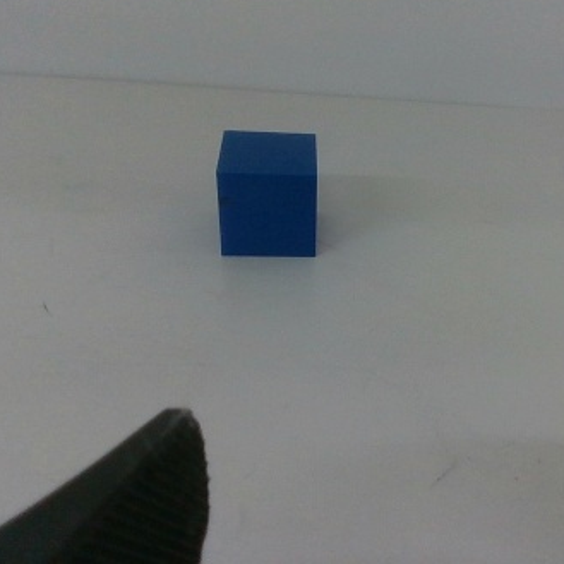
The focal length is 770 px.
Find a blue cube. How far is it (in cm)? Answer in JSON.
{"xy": [271, 192], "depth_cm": 40.9}
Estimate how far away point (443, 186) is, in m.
0.526
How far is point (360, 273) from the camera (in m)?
0.425
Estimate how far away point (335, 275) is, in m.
0.421
